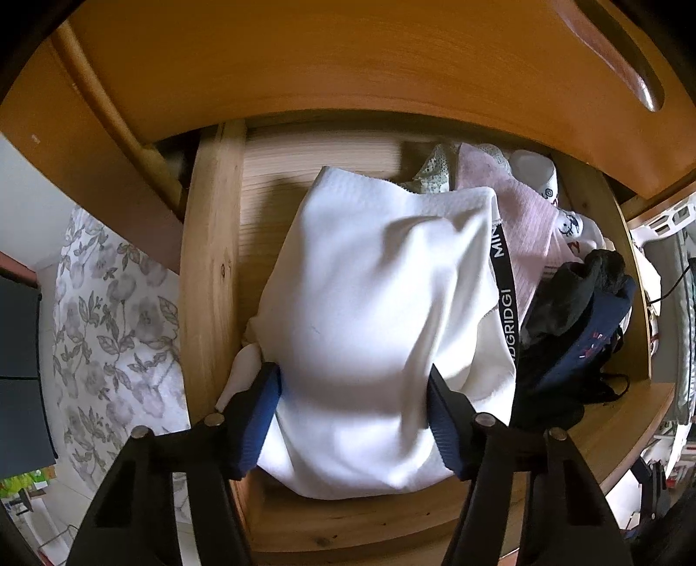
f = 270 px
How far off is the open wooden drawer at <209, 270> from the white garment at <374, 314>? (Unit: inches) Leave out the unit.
2.7
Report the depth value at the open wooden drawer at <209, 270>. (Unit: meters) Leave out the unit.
0.100
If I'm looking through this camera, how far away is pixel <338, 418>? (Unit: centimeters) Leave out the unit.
9.9
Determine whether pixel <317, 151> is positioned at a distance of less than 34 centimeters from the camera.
yes
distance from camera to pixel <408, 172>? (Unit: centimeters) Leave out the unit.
18.7
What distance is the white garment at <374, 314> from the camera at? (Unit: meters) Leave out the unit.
0.100
